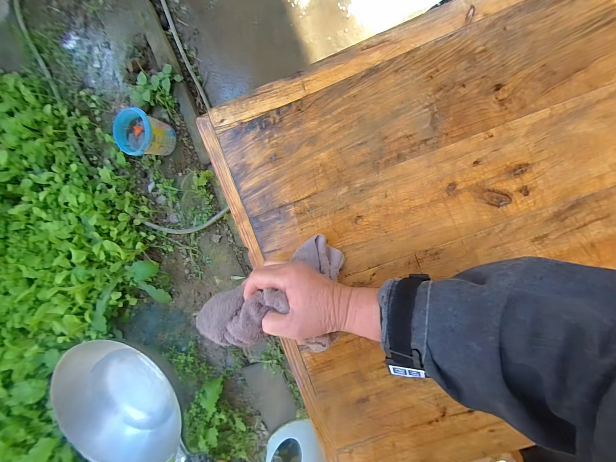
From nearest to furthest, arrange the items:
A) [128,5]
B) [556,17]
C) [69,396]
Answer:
[556,17], [69,396], [128,5]

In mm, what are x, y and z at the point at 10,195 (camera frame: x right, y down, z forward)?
(-1081, -130, 966)

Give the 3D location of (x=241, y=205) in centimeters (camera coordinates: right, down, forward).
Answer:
(-10.2, -3.9, 40.7)

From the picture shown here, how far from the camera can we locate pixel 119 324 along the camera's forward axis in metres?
1.073

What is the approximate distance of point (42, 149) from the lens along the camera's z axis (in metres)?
0.939

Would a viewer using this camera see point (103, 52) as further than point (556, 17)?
Yes

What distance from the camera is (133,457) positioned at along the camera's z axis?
1.380 ft

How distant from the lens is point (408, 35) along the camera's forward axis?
0.374 meters

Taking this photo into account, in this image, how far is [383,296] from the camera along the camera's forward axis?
10.77 inches

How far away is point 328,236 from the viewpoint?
1.285 feet

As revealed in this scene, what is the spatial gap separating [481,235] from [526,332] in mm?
201

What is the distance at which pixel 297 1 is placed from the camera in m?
0.948

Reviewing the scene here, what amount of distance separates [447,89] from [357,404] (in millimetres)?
474

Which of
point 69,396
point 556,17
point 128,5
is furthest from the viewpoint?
point 128,5

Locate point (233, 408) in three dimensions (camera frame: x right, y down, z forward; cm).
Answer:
(-28.8, 69.2, 103.7)

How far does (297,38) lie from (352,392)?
3.567ft

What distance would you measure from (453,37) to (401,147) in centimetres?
16.4

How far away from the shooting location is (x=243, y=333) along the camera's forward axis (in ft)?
0.997

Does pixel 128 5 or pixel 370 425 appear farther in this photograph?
pixel 128 5

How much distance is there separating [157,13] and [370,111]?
108.8cm

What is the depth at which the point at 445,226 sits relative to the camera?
373 millimetres

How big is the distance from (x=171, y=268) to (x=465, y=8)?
108.1 cm

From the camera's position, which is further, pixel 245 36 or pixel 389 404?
pixel 245 36
